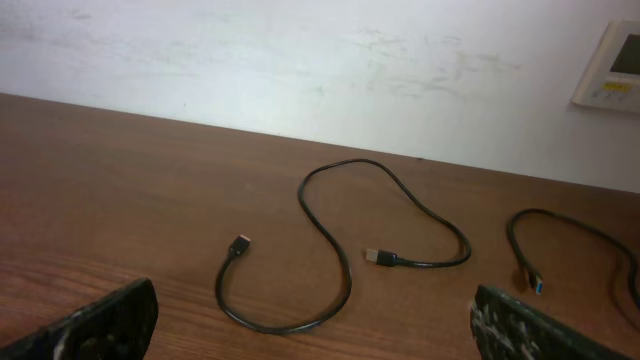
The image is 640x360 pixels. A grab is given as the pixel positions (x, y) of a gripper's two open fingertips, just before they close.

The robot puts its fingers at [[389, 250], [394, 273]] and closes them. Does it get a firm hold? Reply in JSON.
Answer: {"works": true}

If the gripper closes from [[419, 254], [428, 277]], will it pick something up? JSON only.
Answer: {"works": false, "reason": "misses"}

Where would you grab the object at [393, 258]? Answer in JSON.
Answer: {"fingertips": [[388, 278], [394, 247]]}

